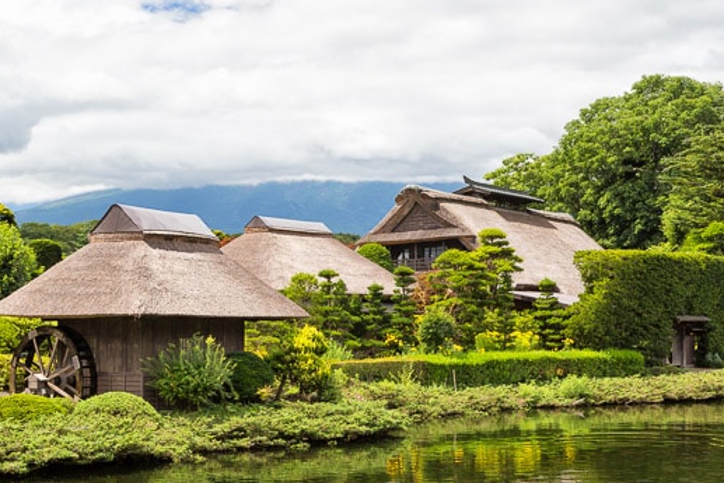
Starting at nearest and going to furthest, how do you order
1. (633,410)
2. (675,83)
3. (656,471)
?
(656,471), (633,410), (675,83)

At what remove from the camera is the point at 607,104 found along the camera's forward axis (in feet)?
203

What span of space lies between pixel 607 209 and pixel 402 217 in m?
17.0

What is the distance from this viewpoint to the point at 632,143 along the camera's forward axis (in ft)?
188

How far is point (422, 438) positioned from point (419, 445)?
121 centimetres

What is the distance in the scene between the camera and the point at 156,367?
75.6 feet

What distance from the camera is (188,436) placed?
19190mm

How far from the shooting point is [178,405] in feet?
74.8

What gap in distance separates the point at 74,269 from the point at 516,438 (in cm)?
1185

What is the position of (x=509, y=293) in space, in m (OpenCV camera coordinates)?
(5.66, 2.00, 35.89)

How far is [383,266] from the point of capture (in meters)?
43.3

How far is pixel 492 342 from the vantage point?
3302 centimetres

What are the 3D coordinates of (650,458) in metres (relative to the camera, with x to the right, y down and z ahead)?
(5.56, 4.18, 17.77)

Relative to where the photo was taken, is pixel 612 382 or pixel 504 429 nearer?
pixel 504 429

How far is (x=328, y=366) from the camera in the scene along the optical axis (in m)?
24.8

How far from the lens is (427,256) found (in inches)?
1825

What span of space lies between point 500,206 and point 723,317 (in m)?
14.5

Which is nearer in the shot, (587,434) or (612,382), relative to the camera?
(587,434)

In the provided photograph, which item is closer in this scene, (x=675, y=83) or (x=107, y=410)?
(x=107, y=410)

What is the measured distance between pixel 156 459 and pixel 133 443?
39.8 inches

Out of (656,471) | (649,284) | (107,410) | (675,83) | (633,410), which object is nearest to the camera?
(656,471)

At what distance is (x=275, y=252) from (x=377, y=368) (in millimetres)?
10527

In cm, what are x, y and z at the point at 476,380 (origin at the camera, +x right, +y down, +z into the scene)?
(367, 443, 2971)
